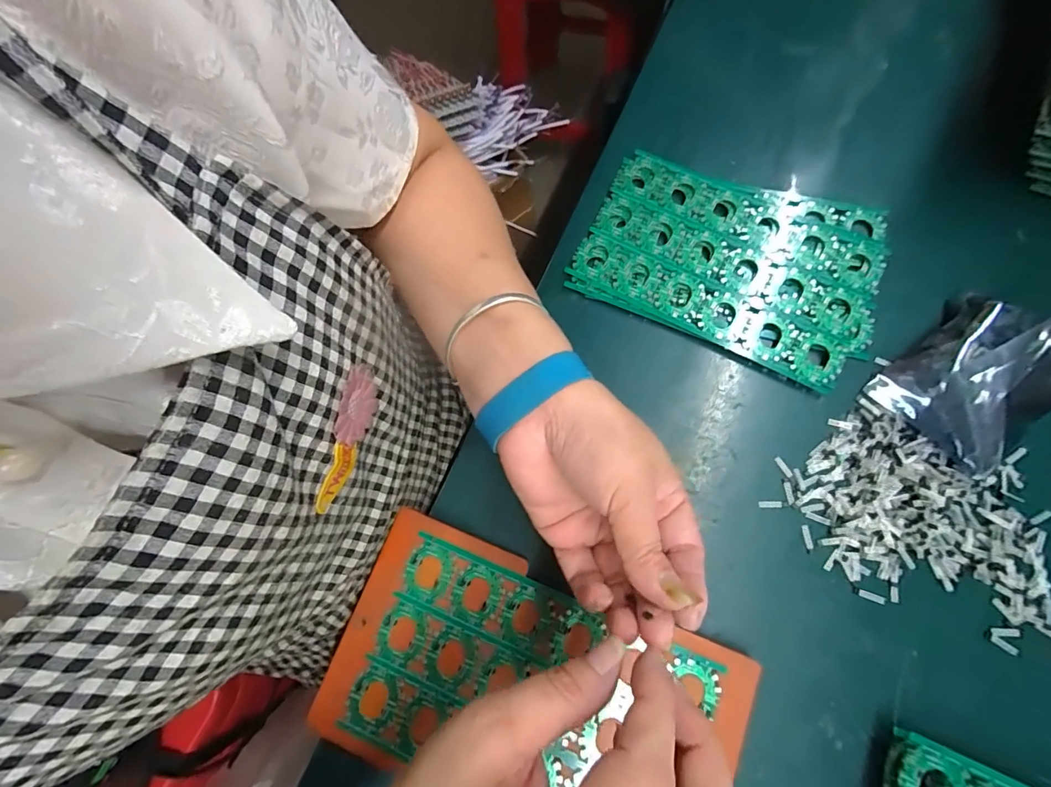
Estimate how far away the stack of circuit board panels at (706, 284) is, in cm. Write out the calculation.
Opposite edges: (597, 211), (874, 324)
True size ≈ 22.6 cm
Apparent size = sqrt((874 - 597)^2 + (324 - 211)^2) = 299 px
Focal length ≈ 440 px
Distance = focal length * true size / apparent size = 440 * 22.6 / 299 = 33.3 cm
